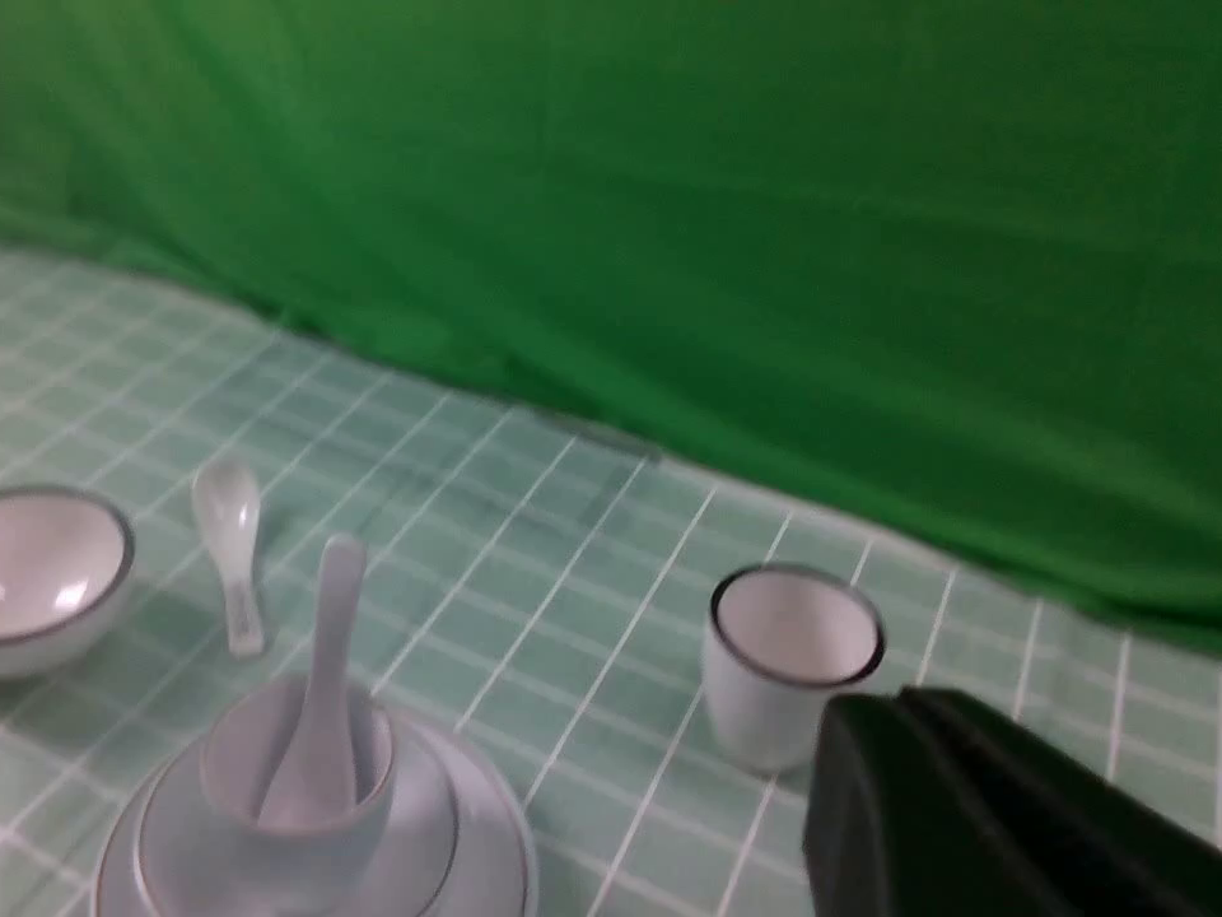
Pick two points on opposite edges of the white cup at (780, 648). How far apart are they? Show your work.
True size: about 9.3 cm
Edge pixels: (716, 736), (833, 577)
Size in pixels = sqrt((833 - 716)^2 + (736 - 577)^2) = 197 px
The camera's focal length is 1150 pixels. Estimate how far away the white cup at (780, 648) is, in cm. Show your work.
Depth = focal length * true size / size in pixels = 1150 * 9.3 / 197 = 54.3 cm
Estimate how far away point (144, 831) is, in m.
0.455
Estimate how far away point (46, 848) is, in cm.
50.3
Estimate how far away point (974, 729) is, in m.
0.100
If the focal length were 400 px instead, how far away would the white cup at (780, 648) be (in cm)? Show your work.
Depth = focal length * true size / size in pixels = 400 * 9.3 / 197 = 18.9 cm
